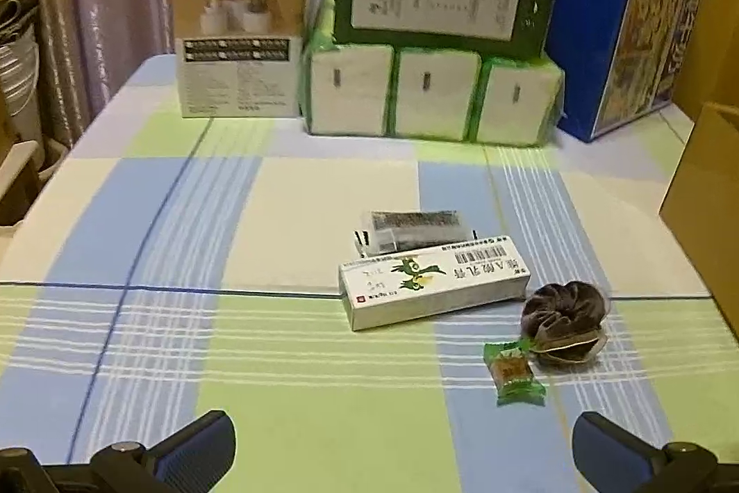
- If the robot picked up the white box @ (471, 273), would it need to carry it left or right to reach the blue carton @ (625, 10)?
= right
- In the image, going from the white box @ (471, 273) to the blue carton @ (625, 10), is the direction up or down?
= up
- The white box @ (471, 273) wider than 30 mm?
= Yes
